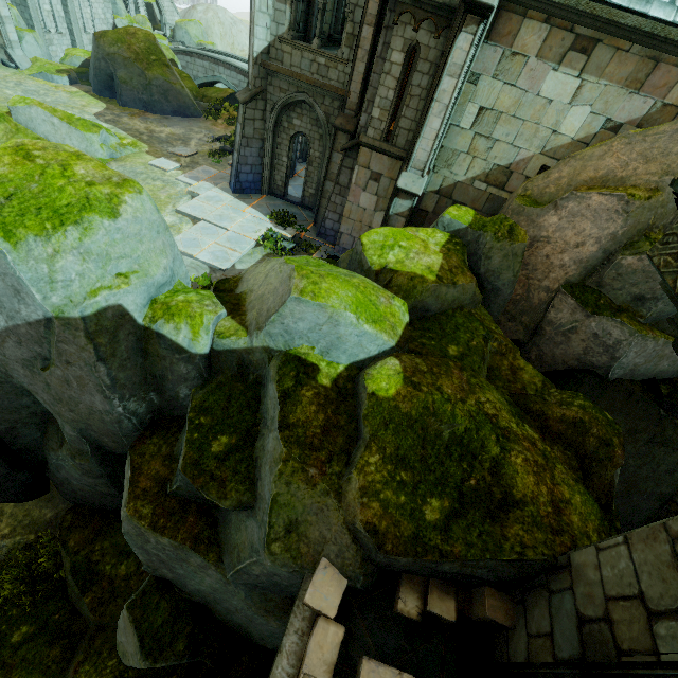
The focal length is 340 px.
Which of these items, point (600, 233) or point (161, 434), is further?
point (600, 233)

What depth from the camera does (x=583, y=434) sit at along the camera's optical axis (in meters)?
5.45

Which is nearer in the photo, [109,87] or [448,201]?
[448,201]

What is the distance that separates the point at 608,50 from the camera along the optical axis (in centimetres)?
812

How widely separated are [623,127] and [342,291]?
957cm

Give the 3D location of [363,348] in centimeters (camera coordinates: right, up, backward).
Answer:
(39, -14, -529)

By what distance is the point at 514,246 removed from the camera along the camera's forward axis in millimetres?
7613

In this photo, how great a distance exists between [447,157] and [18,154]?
33.8ft

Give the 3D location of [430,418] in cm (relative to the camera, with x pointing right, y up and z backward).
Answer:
(122, -106, -451)

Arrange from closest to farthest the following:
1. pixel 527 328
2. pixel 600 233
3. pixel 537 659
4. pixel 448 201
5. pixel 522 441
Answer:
pixel 537 659 < pixel 522 441 < pixel 600 233 < pixel 527 328 < pixel 448 201

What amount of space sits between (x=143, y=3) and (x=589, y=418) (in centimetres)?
5265

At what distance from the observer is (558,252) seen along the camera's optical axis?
325 inches

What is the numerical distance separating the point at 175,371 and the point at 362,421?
10.0ft

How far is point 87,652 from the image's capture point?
673 centimetres

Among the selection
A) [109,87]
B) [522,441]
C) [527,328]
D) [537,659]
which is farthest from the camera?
[109,87]

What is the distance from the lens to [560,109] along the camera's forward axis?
905cm

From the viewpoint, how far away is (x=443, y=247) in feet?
24.9

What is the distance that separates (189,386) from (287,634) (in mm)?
3595

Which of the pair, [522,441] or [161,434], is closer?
[522,441]

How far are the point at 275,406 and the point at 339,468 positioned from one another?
1198 mm

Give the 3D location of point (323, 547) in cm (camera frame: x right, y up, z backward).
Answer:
(-18, -248, -404)

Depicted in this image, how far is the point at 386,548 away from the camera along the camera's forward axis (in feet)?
12.3

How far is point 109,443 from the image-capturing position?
6.00 m
